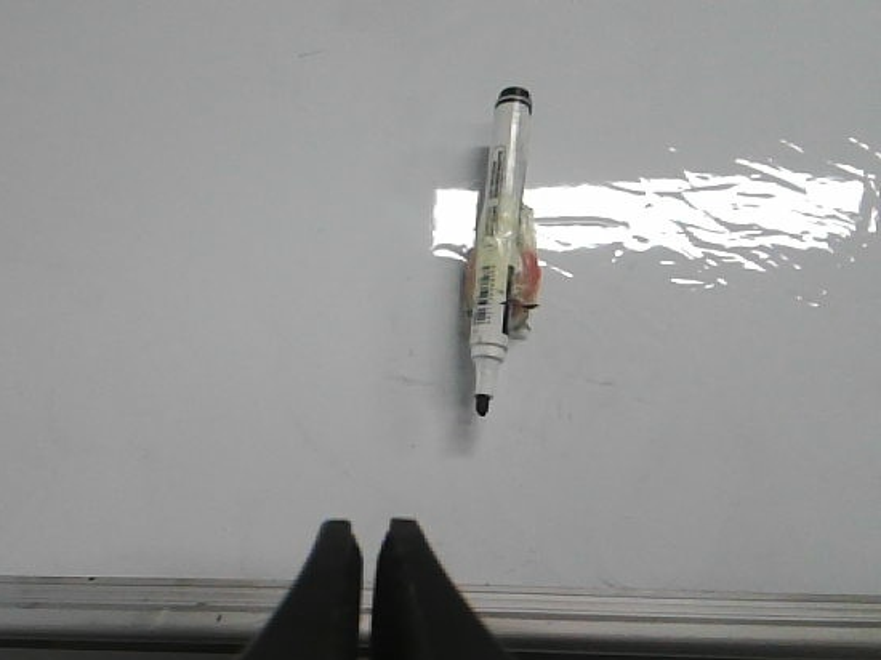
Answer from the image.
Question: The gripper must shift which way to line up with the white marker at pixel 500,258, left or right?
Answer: right

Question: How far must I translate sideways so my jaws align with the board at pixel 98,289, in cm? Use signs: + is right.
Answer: -10.8

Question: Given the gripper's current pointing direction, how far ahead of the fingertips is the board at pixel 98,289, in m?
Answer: 0.218

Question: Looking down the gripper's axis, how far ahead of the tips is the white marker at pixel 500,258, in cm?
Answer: 19.5

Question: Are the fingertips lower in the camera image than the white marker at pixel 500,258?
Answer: yes

